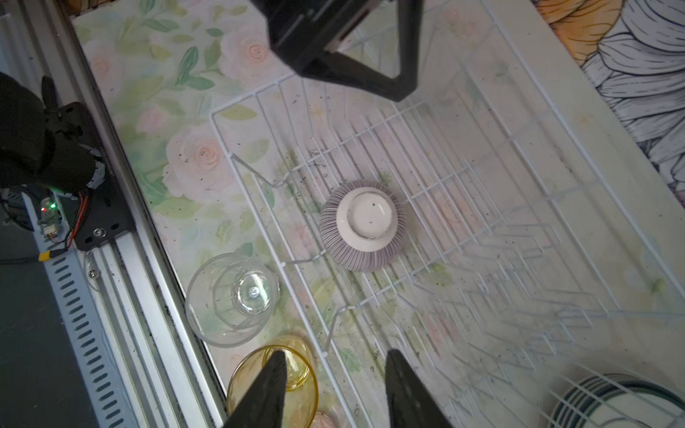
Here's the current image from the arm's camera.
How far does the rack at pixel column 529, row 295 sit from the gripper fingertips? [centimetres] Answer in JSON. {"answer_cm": 36.4}
